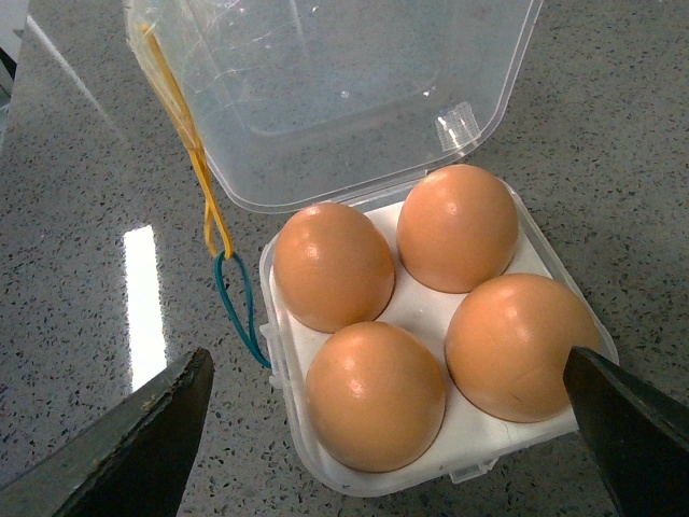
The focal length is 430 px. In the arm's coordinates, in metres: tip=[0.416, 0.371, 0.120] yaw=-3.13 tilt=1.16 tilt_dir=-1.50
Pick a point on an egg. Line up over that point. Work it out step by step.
Egg: at (374, 381)
Where the gripper would land: (381, 381)
Gap right in the picture ≈ -0.002 m
Gap up in the picture ≈ 0.000 m
Picture right, in the arm's axes = (cos(yaw), sin(yaw)) = (cos(-3.13), sin(-3.13)) = (-1.000, -0.012)
Picture up, in the arm's axes = (-sin(yaw), cos(yaw)) = (0.012, -1.000)
Move = gap right · picture right + gap up · picture up = -0.002 · (-1.000, -0.012) + 0.000 · (0.012, -1.000) = (0.002, 0.000) m
New position = tip + move = (0.416, 0.371) + (0.002, 0.000) = (0.418, 0.371) m
Distance to move = √(0.002² + 0.000²) = 0.002 m
Lined up already (within 0.02 m)? 0.002 < 0.02, so yes
